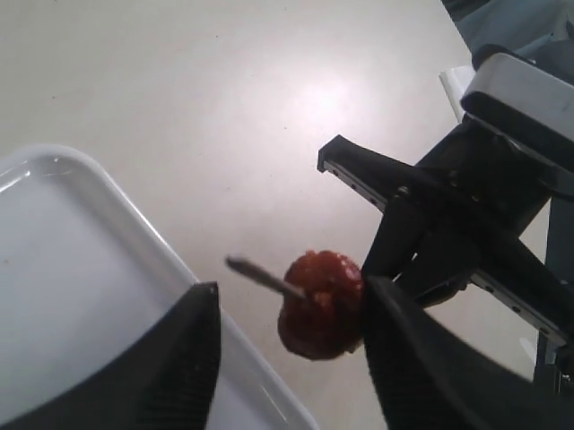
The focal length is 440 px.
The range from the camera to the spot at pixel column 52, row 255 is 22.2 cm.
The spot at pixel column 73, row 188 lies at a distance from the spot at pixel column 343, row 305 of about 17.7 cm.
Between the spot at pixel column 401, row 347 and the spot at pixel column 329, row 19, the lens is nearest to the spot at pixel column 401, row 347.
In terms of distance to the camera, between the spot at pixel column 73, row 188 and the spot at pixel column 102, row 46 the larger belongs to the spot at pixel column 102, row 46.
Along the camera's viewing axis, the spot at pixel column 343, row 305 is 12.5 cm out.
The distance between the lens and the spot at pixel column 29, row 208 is 22.2 cm.
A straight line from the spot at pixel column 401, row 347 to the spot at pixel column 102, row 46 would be 26.8 cm long.
